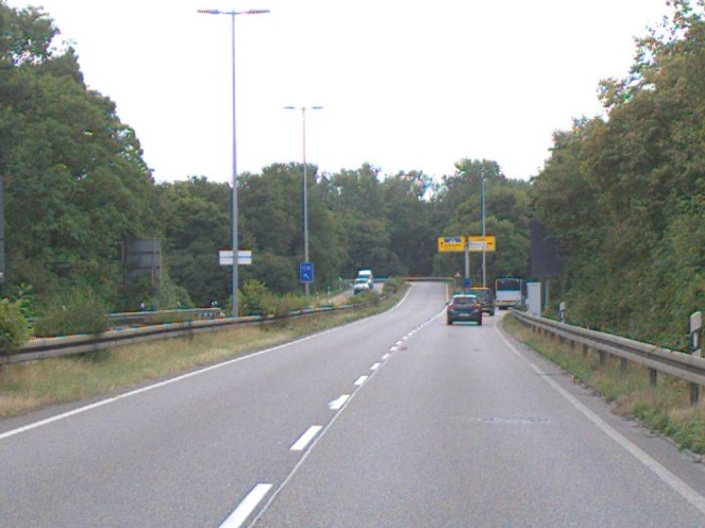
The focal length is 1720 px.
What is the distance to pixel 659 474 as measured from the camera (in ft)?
48.1

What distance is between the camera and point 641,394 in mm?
23049

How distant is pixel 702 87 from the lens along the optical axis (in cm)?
2745

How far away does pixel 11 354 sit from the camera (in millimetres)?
24376

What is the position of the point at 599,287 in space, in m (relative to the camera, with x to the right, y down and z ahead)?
(11.25, 1.01, 77.59)

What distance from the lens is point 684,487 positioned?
13.7m

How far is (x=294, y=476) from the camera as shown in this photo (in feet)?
47.8

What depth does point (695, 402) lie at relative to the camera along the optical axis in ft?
67.7

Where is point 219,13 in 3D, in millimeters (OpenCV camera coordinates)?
(-4264, -7718, 55900)

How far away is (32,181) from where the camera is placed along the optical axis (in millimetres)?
78420

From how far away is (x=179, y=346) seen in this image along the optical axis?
39067 millimetres

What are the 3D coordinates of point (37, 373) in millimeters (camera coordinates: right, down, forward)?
(-4724, 1575, 26169)
